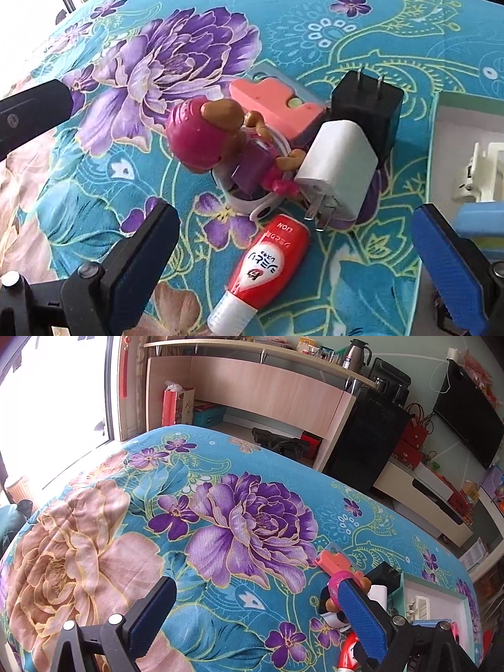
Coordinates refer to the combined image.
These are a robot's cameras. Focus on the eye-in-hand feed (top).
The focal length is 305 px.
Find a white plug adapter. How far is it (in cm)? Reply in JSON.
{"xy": [338, 169], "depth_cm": 15.2}
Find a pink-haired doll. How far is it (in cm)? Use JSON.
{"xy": [220, 148], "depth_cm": 14.5}
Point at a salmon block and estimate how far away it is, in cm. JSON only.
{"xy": [273, 103], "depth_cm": 20.9}
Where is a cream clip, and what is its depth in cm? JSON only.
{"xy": [497, 174], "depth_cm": 14.9}
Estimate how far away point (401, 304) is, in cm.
13.4
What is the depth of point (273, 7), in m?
0.316
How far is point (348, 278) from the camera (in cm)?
14.9
